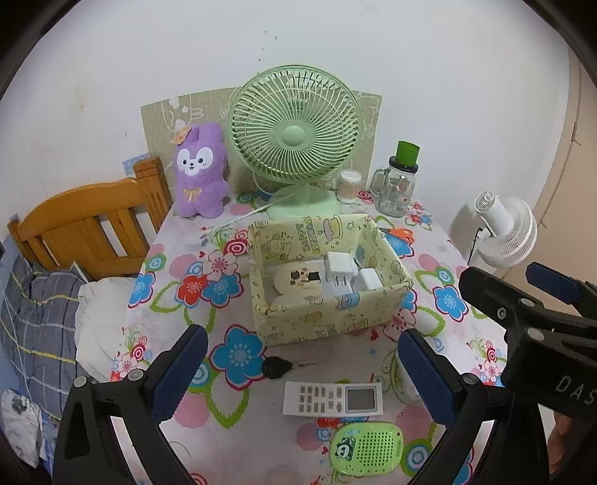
Straight-line distance, the surface at 288,151 to the surface at 127,401: 36.1 centimetres.
The camera is separated from the surface at 372,200 by 59.9 centimetres.
The distance between the camera and the surface at 127,401 comes out to 4.8 centimetres.
The camera is separated from the surface at 288,151 by 33.3 centimetres.
Seen from the camera, the surface at 340,438 lies at a depth of 21.0 centimetres.
The surface at 146,110 appears at a camera distance of 37.7 centimetres.
